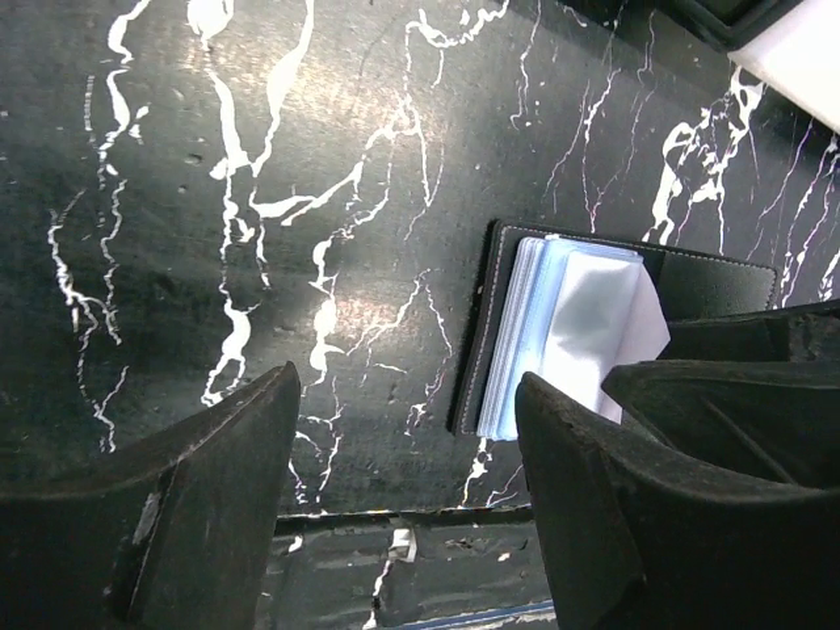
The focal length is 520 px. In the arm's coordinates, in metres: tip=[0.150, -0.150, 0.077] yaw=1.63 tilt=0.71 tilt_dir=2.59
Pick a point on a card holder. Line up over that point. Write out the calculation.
Card holder: pixel (698, 285)
Spot straight below the gripper: (335, 323)
Gap right in the image ≈ 0.193 m
Gap up in the image ≈ -0.001 m
Image right, in the arm's axes = (cos(yaw), sin(yaw)) = (cos(1.63), sin(1.63)) = (-0.059, 0.998)
Image up, in the arm's axes = (-sin(yaw), cos(yaw)) = (-0.998, -0.059)
Move = gap right * image right + gap up * image up = 0.193 * (-0.059, 0.998) + (-0.001) * (-0.998, -0.059) = (-0.010, 0.193) m
Goal = tip + move = (0.150, -0.150) + (-0.010, 0.193) = (0.140, 0.043) m
Length of the move = sqrt((-0.010)^2 + 0.193^2) = 0.193 m
Lined up to begin with (within 0.02 m)? 0.193 >= 0.02, so no
